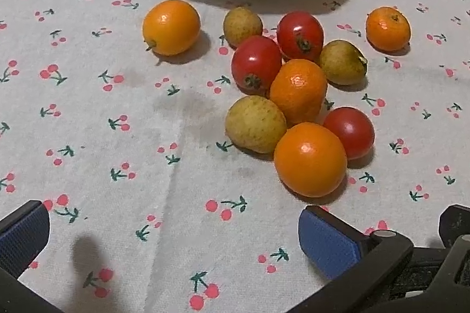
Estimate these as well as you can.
| width (the small round orange fruit at (170, 26)) | 1.4 inches. |
| the cherry-print cloth at (17, 85) camera range | 9.1 inches. |
